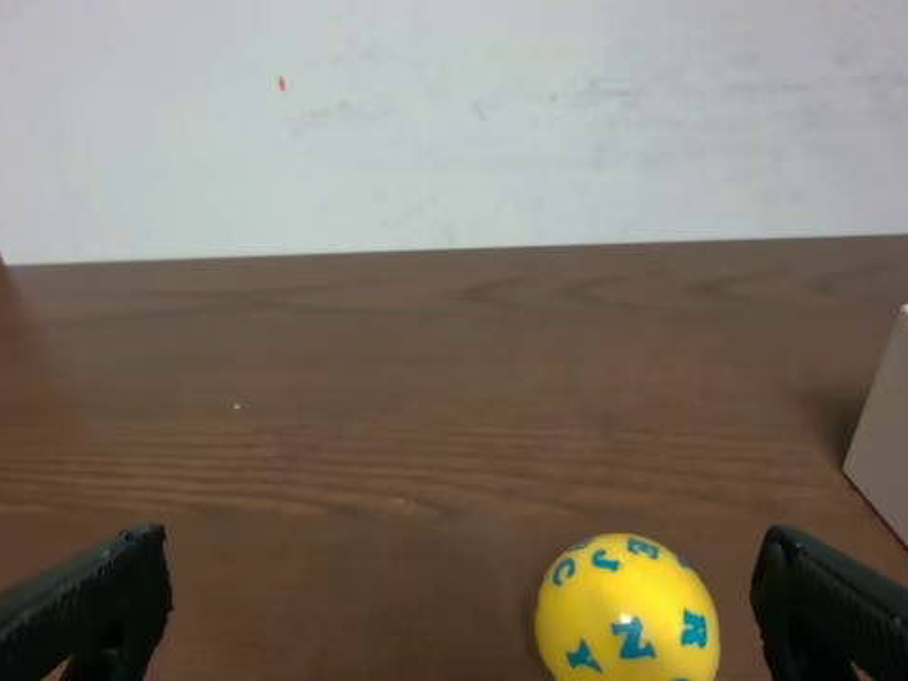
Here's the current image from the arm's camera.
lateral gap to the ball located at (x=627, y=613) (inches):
right: 2.3
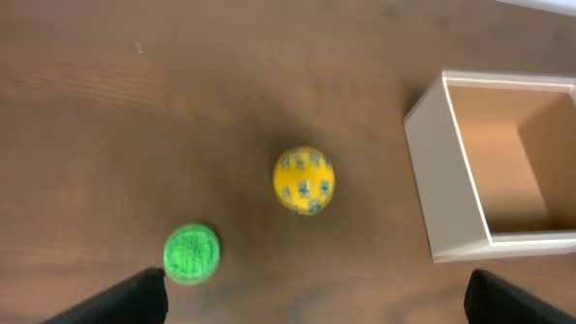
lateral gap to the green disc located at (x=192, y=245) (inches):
left: 4.5
